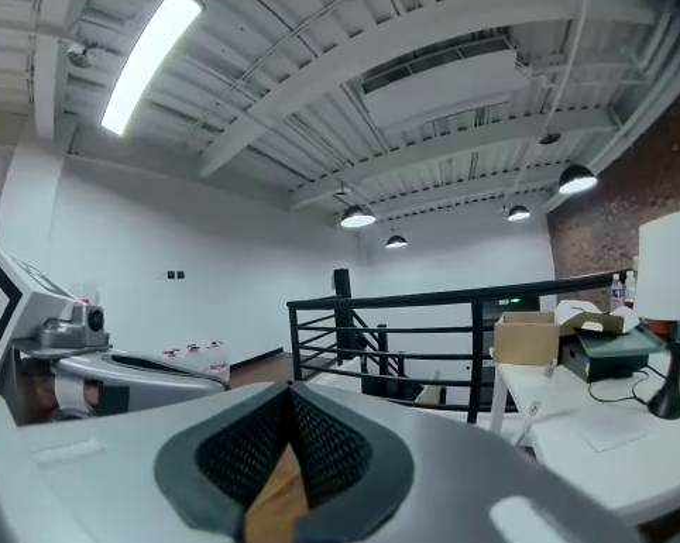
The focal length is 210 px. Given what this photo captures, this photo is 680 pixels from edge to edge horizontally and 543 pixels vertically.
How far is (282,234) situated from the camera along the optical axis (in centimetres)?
378.0

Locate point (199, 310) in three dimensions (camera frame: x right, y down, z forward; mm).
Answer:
(-1730, 498, 2253)

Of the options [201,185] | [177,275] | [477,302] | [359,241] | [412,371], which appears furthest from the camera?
[359,241]

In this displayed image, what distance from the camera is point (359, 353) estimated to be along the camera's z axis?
1.589 meters

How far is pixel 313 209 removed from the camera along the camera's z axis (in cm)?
480.0

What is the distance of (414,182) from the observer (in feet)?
14.078

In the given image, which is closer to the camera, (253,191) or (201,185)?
(201,185)

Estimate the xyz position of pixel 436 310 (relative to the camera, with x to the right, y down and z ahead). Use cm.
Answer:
(283.7, 112.1, 611.5)

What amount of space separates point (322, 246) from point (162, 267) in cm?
350.3

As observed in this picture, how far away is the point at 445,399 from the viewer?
4844mm

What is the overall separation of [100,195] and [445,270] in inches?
287.10

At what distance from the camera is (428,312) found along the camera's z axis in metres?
6.194

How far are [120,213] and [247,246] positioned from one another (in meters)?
1.804

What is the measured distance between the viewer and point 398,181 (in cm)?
418.3

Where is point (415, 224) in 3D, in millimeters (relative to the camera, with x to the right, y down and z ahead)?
(2315, -1403, 6470)

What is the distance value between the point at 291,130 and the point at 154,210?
1922mm

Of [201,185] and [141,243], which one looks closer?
[141,243]

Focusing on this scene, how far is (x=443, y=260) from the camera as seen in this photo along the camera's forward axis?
610.3 cm

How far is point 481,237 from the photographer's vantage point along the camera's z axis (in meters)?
5.645

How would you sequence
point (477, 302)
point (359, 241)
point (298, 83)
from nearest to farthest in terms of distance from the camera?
point (477, 302) < point (298, 83) < point (359, 241)

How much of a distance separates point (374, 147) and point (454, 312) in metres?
4.996

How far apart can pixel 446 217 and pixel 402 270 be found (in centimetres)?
200.0

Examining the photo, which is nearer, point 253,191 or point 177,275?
point 177,275
